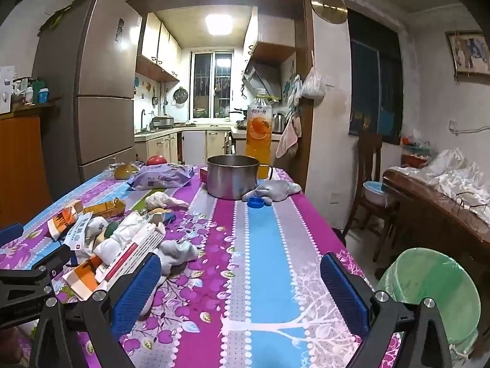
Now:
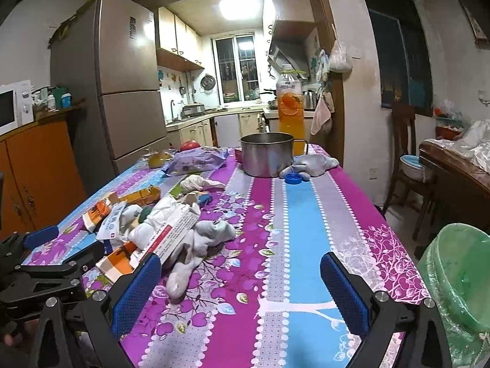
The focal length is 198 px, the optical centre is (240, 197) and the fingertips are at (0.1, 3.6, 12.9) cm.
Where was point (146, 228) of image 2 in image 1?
[112, 244]
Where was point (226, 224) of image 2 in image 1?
[190, 245]
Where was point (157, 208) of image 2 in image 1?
[124, 225]
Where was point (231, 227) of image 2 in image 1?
[194, 248]
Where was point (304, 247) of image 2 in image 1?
[265, 270]
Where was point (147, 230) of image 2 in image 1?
[113, 246]
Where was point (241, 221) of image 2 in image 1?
[203, 242]
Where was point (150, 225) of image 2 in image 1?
[116, 241]
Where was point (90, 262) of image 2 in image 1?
[58, 267]
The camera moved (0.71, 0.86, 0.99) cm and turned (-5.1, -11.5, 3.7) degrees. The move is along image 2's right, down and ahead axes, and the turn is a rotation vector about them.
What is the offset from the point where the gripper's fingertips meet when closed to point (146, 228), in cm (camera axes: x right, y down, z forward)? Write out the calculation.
In image 1: (112, 244)
Lens distortion: too large to triangulate
Estimated depth ≈ 24.3 cm
Right of the camera ≈ -12.6 cm
Down from the camera ≈ 4.1 cm
From the fingertips = (right, down, depth) − fingertips = (-12.6, 4.1, 24.3) − (0.1, 3.6, 12.9) = (-12.7, 0.5, 11.4) cm
Between the fingers? no
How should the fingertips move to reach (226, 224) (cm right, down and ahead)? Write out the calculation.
In image 1: (190, 245)
Lens distortion: small
Without the rotation = (190, 245) rotated by (5.1, 11.5, -3.7) degrees = (234, 227)
Disparity in x = 234 − 226 = 8 px, too small to triangulate
Estimated depth ≈ 26.8 cm
Right of the camera = (x − centre x) × depth / focal length = (226 − 240) × 26.8 / 198 = -1.9 cm
Down from the camera = (y − centre y) × depth / focal length = (224 − 197) × 26.8 / 198 = 3.7 cm
From the fingertips = (right, down, depth) − fingertips = (-1.9, 3.7, 26.8) − (0.1, 3.6, 12.9) = (-2.0, 0.1, 13.9) cm
Between the fingers? no
